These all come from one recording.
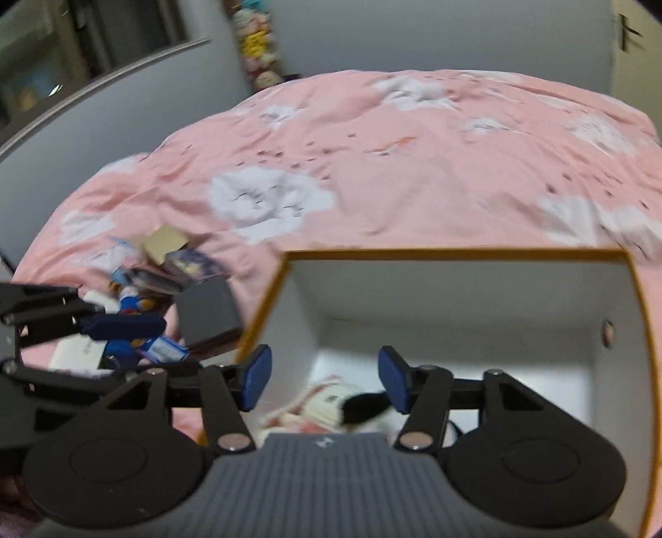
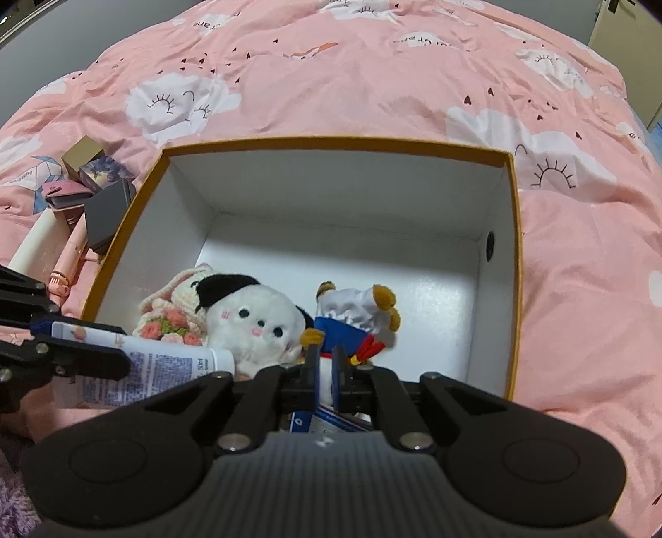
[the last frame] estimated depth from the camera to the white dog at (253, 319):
0.220 meters
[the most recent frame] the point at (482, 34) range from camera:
0.561 meters
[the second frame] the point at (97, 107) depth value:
0.399 meters
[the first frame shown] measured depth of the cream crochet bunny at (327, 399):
0.250 meters
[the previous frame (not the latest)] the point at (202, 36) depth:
1.462 meters
